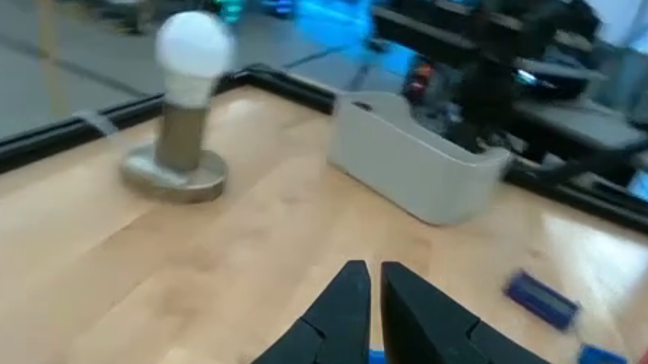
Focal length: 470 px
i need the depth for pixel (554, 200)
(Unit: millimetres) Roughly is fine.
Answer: 728 millimetres
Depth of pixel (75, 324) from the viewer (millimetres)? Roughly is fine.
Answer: 269 millimetres
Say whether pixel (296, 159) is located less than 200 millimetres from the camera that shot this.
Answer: No
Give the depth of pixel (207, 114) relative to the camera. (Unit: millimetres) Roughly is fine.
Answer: 424 millimetres
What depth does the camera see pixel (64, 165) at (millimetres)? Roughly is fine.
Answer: 413 millimetres
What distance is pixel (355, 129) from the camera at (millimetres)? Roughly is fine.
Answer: 559 millimetres
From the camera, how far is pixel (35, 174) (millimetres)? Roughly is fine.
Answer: 390 millimetres
